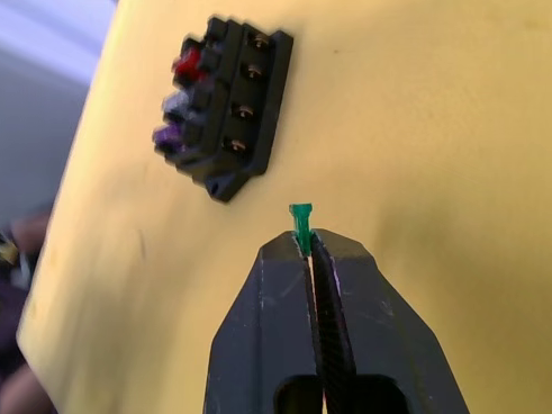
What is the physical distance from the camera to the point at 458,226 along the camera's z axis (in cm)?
10.0

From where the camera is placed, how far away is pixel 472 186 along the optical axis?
0.10 m

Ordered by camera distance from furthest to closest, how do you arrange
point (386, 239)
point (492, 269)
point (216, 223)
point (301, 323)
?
point (216, 223) → point (386, 239) → point (492, 269) → point (301, 323)

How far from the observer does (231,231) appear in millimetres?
183

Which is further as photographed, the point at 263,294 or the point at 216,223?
the point at 216,223

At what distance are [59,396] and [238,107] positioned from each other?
28.0cm

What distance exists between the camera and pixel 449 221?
0.10 meters

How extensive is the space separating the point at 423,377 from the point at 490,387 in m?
0.03

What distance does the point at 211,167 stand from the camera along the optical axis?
7.06 inches

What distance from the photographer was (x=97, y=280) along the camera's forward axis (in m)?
0.32

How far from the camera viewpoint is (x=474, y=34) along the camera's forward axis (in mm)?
112

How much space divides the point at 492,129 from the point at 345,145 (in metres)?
0.05

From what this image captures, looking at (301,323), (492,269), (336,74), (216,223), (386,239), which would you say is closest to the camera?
(301,323)

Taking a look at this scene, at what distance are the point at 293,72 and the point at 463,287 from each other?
11.5 centimetres

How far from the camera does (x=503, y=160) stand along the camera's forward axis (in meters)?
0.10

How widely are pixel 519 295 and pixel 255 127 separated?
0.12 metres

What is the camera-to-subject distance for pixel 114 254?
299 mm

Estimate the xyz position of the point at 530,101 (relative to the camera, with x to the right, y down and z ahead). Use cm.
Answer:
(5.5, -2.3, 9.6)

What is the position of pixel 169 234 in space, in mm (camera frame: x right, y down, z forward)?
(-56, 14, 231)

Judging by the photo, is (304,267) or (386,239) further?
(386,239)

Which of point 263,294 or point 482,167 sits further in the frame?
point 482,167

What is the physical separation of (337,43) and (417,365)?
127 millimetres

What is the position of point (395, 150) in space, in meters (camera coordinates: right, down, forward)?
(0.033, -0.016, 0.123)
